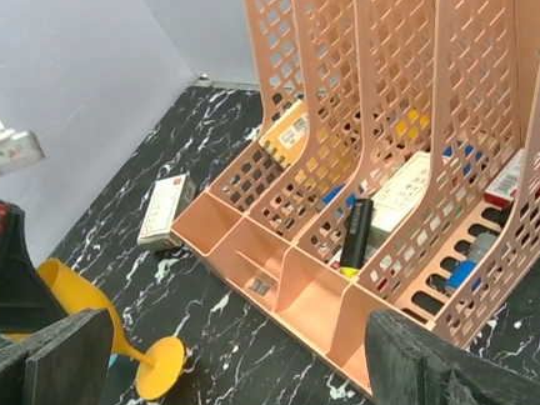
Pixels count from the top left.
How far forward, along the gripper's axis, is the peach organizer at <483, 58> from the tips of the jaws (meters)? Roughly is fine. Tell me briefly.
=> The peach organizer at <483, 58>: 0.30 meters.
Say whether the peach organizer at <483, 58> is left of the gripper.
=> No.
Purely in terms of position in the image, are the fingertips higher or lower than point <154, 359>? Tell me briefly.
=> The fingertips are higher in the image.
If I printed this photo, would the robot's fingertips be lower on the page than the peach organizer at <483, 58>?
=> Yes.
